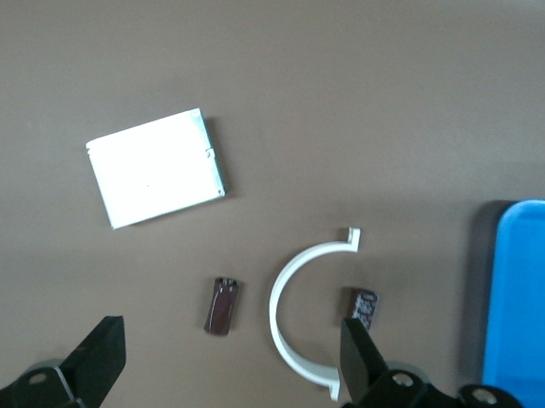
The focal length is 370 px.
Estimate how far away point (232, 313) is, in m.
0.428
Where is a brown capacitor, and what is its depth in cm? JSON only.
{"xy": [226, 287], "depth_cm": 42.2}
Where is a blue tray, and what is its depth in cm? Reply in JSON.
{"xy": [521, 329], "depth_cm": 43.5}
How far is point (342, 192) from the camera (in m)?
0.433
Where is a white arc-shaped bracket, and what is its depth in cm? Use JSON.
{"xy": [325, 375], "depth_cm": 42.4}
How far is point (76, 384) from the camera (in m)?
0.113
